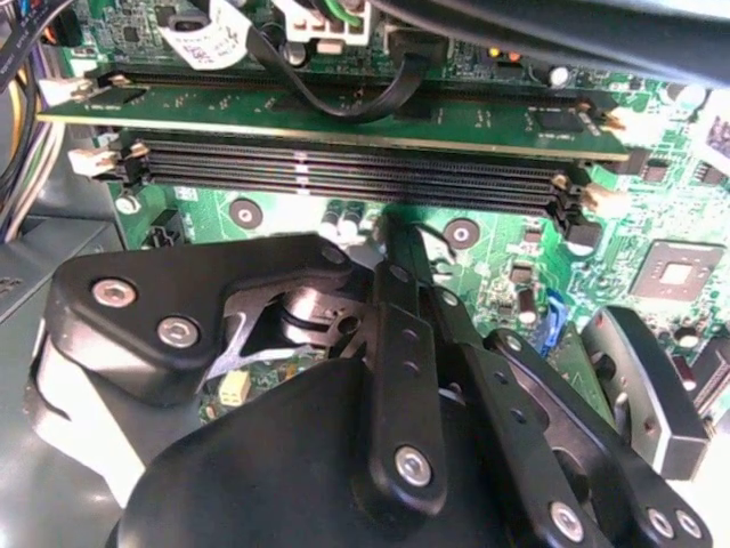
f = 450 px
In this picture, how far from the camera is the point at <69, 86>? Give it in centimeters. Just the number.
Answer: 12.1
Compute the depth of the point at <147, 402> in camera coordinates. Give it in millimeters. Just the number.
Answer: 72
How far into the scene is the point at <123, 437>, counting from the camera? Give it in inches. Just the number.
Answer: 2.7
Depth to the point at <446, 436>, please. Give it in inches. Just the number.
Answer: 3.2
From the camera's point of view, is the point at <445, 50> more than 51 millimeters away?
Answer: Yes.
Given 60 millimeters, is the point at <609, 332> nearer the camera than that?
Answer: No.
